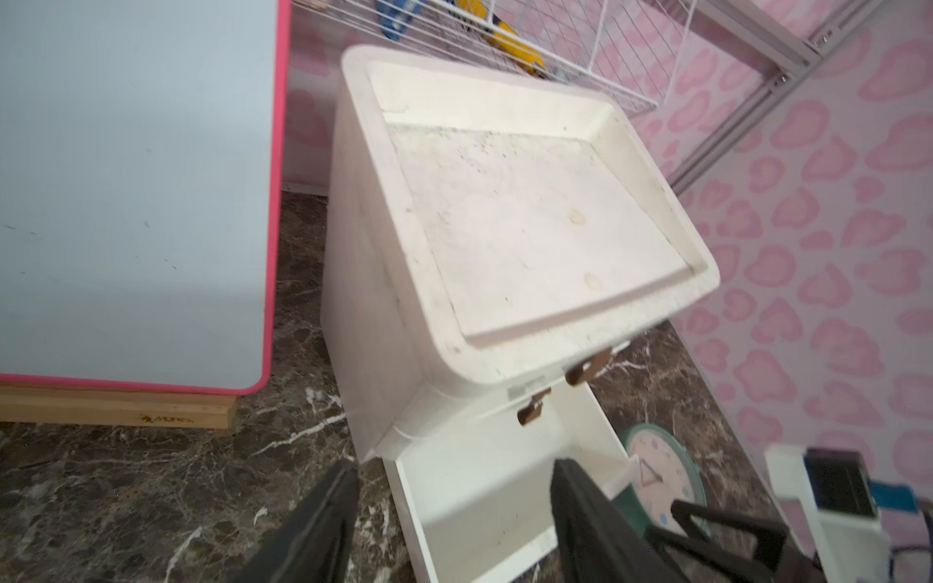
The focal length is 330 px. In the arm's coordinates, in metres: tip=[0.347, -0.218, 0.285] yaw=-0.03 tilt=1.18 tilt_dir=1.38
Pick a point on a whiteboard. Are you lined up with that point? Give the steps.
Whiteboard: at (141, 90)
Going straight down, the gripper lands at: (349, 540)
Error right in the picture ≈ -0.165 m
Error up in the picture ≈ 0.164 m
Picture right, in the arm's axes = (cos(yaw), sin(yaw)) = (cos(-0.03), sin(-0.03)) = (1.000, -0.030)
Picture up, in the arm's axes = (-sin(yaw), cos(yaw)) = (0.030, 1.000)
Move = error right * picture right + error up * picture up = -0.165 * (1.000, -0.030) + 0.164 * (0.030, 1.000) = (-0.160, 0.169) m
Target = tip + move = (0.347, -0.218) + (-0.160, 0.169) = (0.187, -0.049) m
Length of the move = sqrt((-0.160)^2 + 0.169^2) = 0.233 m
Lined up (within 0.02 m)? 0.233 >= 0.02, so no
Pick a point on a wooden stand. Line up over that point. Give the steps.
Wooden stand: at (89, 405)
Going straight down, the gripper lands at: (349, 540)
Error right in the picture ≈ -0.201 m
Error up in the picture ≈ 0.066 m
Picture right, in the arm's axes = (cos(yaw), sin(yaw)) = (cos(-0.03), sin(-0.03)) = (1.000, -0.030)
Picture up, in the arm's axes = (-sin(yaw), cos(yaw)) = (0.030, 1.000)
Move = error right * picture right + error up * picture up = -0.201 * (1.000, -0.030) + 0.066 * (0.030, 1.000) = (-0.199, 0.072) m
Target = tip + move = (0.347, -0.218) + (-0.199, 0.072) = (0.148, -0.146) m
Length of the move = sqrt((-0.199)^2 + 0.072^2) = 0.212 m
Already lined up (within 0.02 m)? 0.212 >= 0.02, so no
